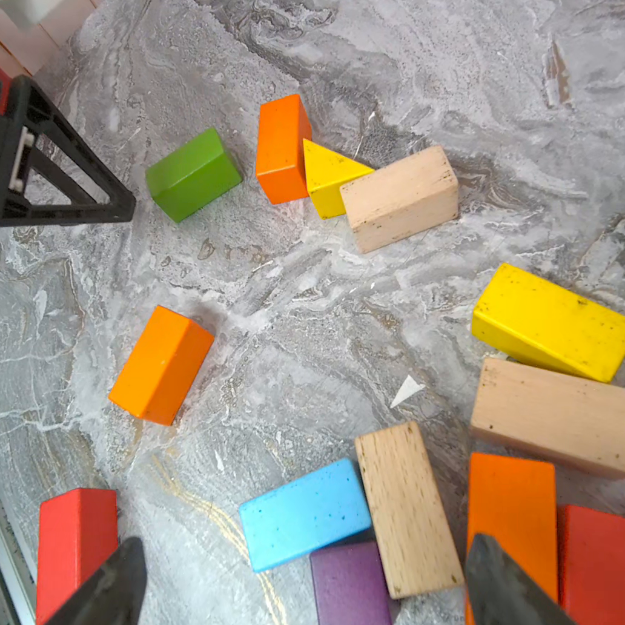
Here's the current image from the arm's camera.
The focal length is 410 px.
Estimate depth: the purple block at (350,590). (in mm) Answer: That's 165 millimetres.
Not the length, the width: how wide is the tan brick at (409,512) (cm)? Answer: I'd estimate 2.9 centimetres.
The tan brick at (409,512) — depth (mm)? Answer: The camera is 166 millimetres from the tan brick at (409,512).
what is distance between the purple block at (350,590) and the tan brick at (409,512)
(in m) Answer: 0.038 metres or so.
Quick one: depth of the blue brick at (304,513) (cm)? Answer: It's 18.0 centimetres away.
